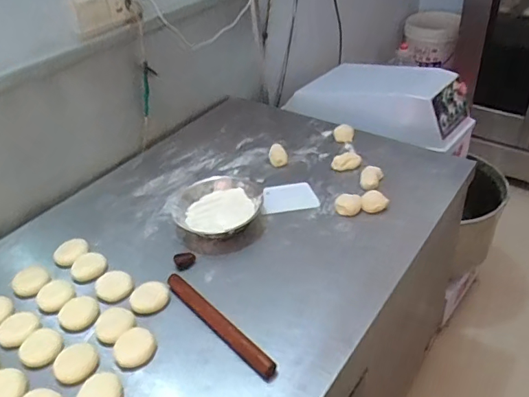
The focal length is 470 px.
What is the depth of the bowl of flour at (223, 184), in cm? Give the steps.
Edge pixels: (173, 208), (262, 208)
Actual span ~ 19.5 cm
Span in the image = 262 - 173 = 89 px
Depth = focal length * actual span / span in the image = 470 * 19.5 / 89 = 103.0 cm
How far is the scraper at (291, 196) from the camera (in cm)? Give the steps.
Edge pixels: (263, 205), (318, 198)
Actual span ~ 12.9 cm
Span in the image = sqrt((318 - 263)**2 + (205 - 198)**2) = 55 px
Depth = focal length * actual span / span in the image = 470 * 12.9 / 55 = 110.2 cm
